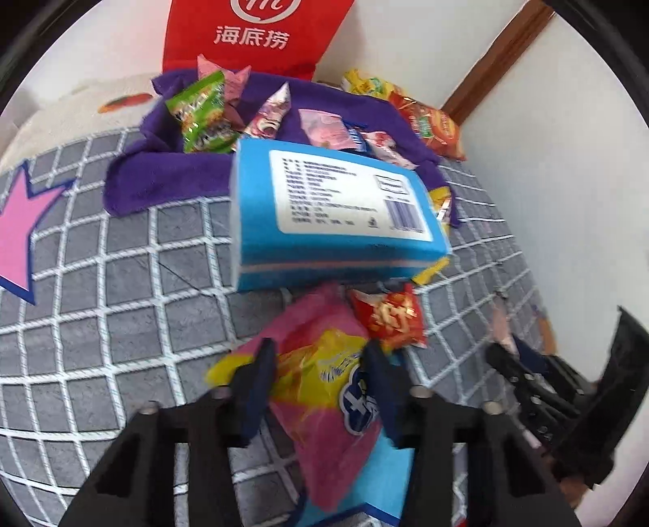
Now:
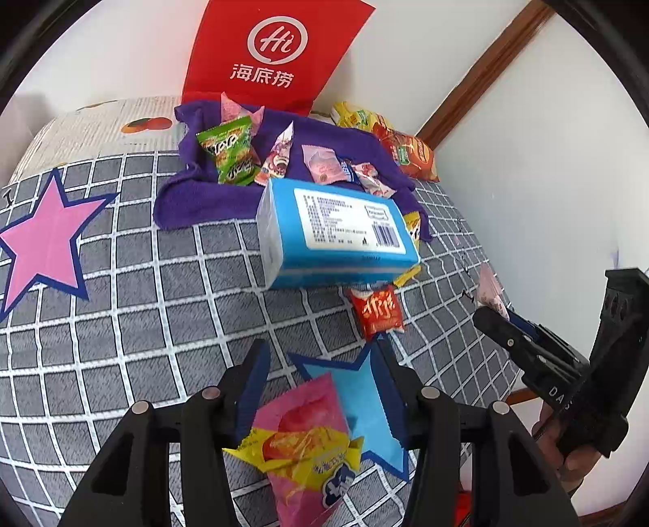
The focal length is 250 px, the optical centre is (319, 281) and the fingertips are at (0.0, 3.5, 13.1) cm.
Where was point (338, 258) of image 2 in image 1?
[330, 246]
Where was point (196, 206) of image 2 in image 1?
[153, 183]
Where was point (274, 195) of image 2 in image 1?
[240, 159]
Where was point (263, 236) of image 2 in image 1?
[232, 217]
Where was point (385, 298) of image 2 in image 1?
[400, 303]
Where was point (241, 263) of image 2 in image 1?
[203, 254]
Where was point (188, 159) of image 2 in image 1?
[147, 128]
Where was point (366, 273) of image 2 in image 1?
[375, 267]
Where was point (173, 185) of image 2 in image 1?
[124, 160]
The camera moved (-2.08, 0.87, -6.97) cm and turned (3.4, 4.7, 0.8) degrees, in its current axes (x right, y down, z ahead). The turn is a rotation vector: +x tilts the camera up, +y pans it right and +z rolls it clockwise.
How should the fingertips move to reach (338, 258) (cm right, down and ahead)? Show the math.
Same point in image 1: (330, 246)
Lens distortion: small
With the camera's turn undone = (330, 246) rotated by (-3.4, -4.7, -0.8) degrees = (309, 261)
Parallax in x = 309 - 338 = -29 px
Pixels from centre = 309 - 319 = -10 px
Depth = (focal length × move right - pixels from centre × move ahead) / parallax = (250 × (-2.08) - (-10) × (-6.97)) / (-29) = (-520 - 69.7) / (-29) = -589.7 / (-29) = 20.3 cm
Right of the camera = (x - centre x) × depth / focal length = (338 - 319) × 20.3 / 250 = 1.5 cm
Down from the camera = (y - centre y) × depth / focal length = (258 - 281) × 20.3 / 250 = -1.9 cm
Offset = (right, down, depth) - fingertips = (1.5, -1.9, 20.3) - (0.0, 3.5, 13.1) = (1.5, -5.4, 7.2) cm
Between the fingers? no
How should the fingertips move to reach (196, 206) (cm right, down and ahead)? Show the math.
Same point in image 1: (153, 183)
Lens distortion: too large to triangulate
Depth ≈ 20.4 cm
Right of the camera ≈ -11.4 cm
Down from the camera ≈ -7.0 cm
Offset = (right, down, depth) - fingertips = (-11.4, -7.0, 20.4) - (0.0, 3.5, 13.1) = (-11.4, -10.5, 7.3) cm
Between the fingers? no
